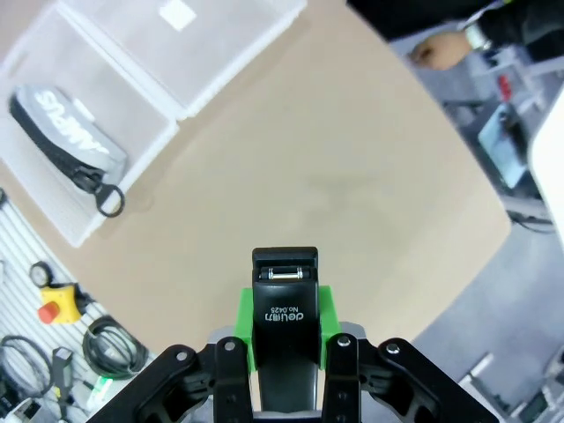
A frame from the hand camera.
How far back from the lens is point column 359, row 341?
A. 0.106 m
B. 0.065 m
A. 0.106 m
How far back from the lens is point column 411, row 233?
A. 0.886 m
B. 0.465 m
B. 0.465 m
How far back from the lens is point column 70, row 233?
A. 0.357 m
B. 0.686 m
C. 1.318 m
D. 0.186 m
A. 0.357 m
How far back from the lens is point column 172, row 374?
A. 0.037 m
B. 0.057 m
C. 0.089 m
C. 0.089 m
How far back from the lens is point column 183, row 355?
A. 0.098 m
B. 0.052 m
A. 0.098 m
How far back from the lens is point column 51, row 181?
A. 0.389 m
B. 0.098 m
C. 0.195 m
A. 0.389 m
